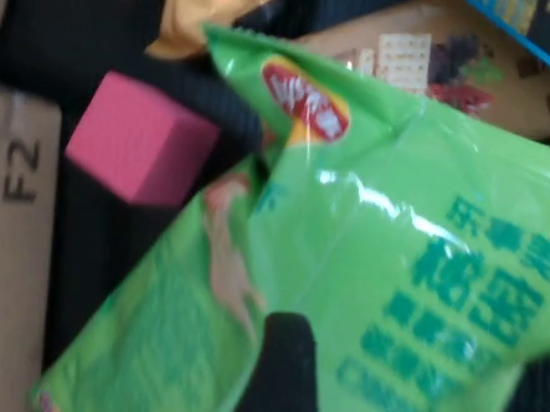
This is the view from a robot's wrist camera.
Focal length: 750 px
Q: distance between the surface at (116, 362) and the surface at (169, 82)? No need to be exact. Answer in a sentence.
The vector from the surface at (116, 362) to the surface at (169, 82) has a length of 14 centimeters.
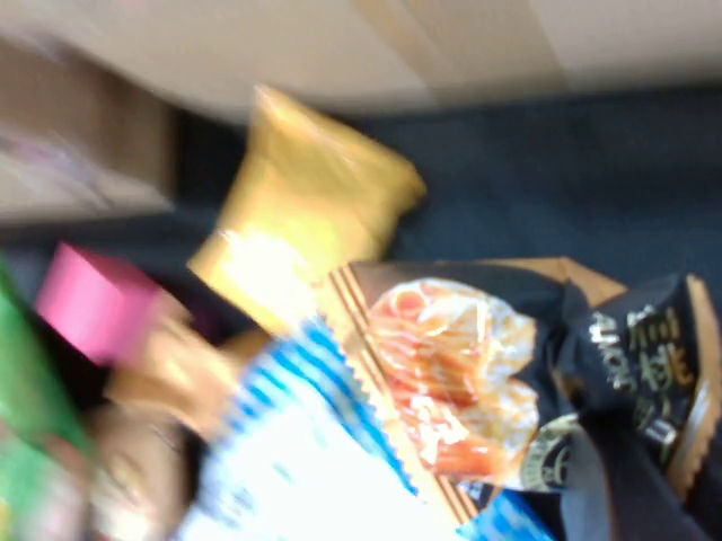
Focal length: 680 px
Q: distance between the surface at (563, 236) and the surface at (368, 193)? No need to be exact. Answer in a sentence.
The vector from the surface at (563, 236) to the surface at (368, 193) has a length of 9 centimeters.
